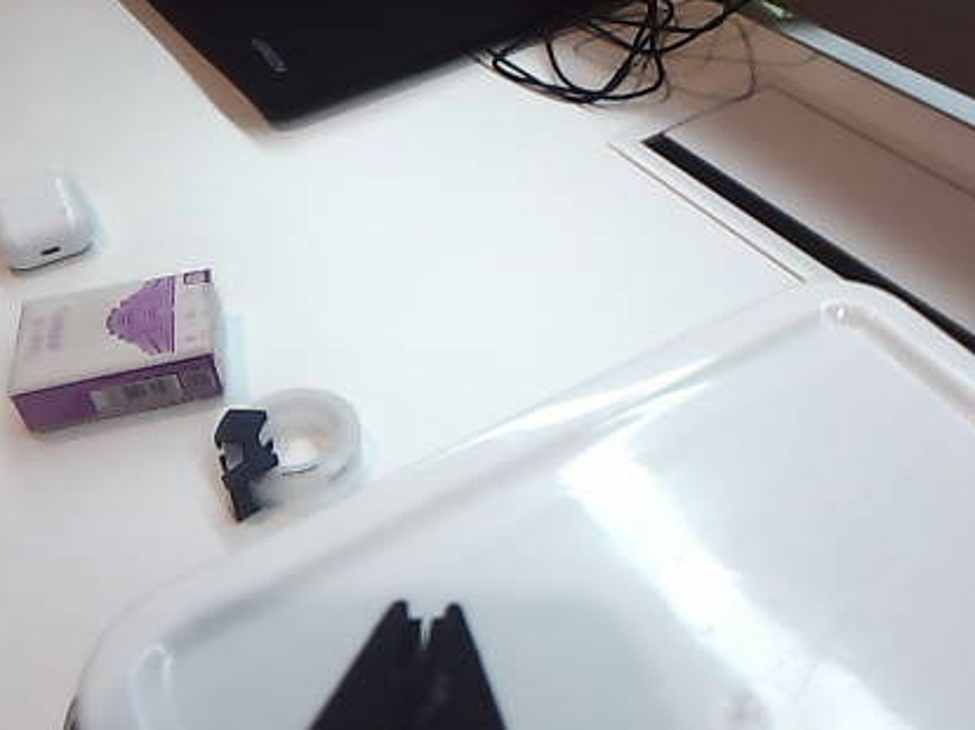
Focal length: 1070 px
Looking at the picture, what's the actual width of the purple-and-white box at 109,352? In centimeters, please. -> 8.2 centimeters
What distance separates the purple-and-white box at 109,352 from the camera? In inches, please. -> 17.5 inches
